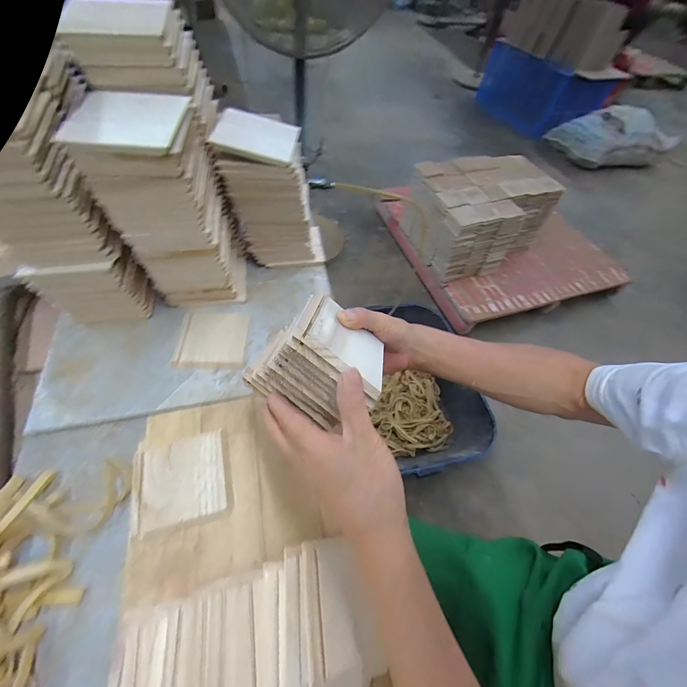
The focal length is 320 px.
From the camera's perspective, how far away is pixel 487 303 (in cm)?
136.0

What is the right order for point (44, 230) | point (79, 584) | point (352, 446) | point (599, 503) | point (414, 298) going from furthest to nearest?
point (414, 298) → point (599, 503) → point (44, 230) → point (79, 584) → point (352, 446)

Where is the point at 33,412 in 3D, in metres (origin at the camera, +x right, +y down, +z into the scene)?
(-0.376, 0.083, 0.384)

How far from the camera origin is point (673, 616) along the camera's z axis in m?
0.206

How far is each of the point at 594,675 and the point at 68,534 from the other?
1.546 feet

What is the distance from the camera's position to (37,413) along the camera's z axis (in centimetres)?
38.4

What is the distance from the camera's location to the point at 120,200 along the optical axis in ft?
1.102

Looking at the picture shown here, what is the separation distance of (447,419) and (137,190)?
1.068 meters

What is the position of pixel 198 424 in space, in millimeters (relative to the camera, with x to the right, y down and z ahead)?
(-177, 100, 388)

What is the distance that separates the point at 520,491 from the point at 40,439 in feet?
3.891

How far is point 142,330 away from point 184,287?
0.087 metres

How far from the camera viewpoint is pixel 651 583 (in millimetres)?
241

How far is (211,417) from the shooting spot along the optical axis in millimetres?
394

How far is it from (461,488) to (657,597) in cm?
84.2

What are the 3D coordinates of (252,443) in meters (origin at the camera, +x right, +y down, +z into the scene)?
(-0.108, 0.118, 0.376)

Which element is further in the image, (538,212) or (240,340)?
(538,212)

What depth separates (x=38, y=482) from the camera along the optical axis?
34.3 cm

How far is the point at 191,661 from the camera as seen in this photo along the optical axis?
249 mm

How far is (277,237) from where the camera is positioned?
0.498 m

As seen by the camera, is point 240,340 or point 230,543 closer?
point 230,543

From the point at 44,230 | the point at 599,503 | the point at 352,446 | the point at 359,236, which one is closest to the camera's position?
the point at 352,446

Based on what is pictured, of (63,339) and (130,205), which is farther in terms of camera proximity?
(63,339)

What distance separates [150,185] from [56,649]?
0.439 metres
